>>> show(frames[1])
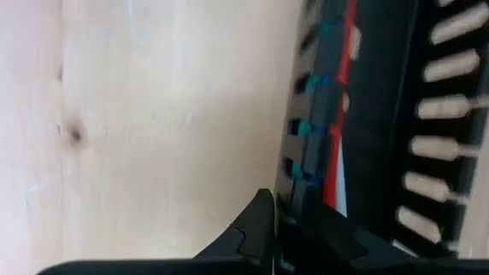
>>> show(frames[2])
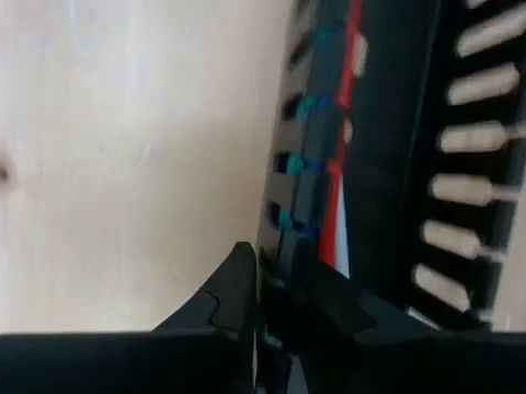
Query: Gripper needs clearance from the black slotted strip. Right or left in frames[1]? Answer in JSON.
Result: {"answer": "left"}
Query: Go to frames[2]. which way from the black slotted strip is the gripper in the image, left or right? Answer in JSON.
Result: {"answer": "left"}
